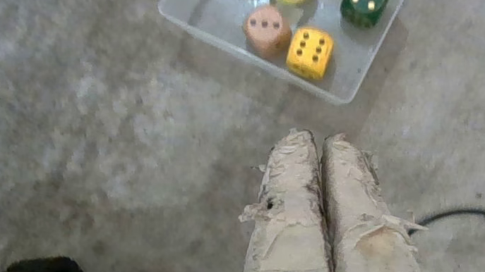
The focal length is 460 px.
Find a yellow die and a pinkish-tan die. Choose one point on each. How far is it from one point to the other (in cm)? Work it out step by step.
Yellow die: pixel (310, 50), depth ≈ 56.8 cm
Pinkish-tan die: pixel (266, 29), depth ≈ 57.1 cm
Offset across the image ≈ 6.1 cm
Depth offset = 57.1 - 56.8 = 0.3 cm
Total distance = √(offset across the image² + depth offset²) = √(6.1² + 0.3²) = 6.1 cm
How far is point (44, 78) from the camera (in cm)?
64.4
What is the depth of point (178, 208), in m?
0.624
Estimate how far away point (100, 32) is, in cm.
64.1
